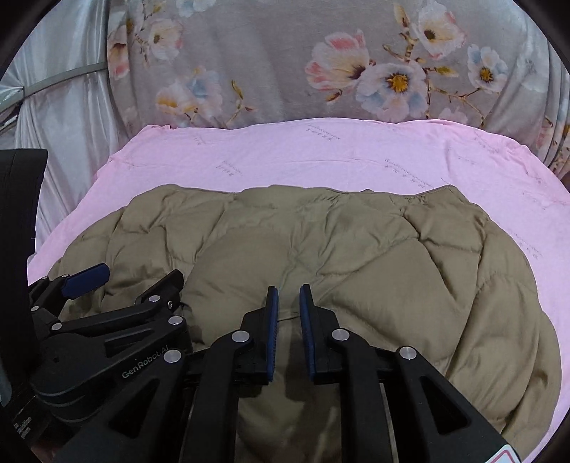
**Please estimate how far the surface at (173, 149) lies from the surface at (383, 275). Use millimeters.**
Somewhere around 599 mm.

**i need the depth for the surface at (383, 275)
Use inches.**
4.6 in from the camera.

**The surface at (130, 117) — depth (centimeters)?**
I'd estimate 56.4 cm.

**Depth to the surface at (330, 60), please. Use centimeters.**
I'd say 43.2 cm.

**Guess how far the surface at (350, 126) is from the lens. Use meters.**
0.496 m or so.

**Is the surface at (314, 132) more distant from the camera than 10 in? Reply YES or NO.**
YES.

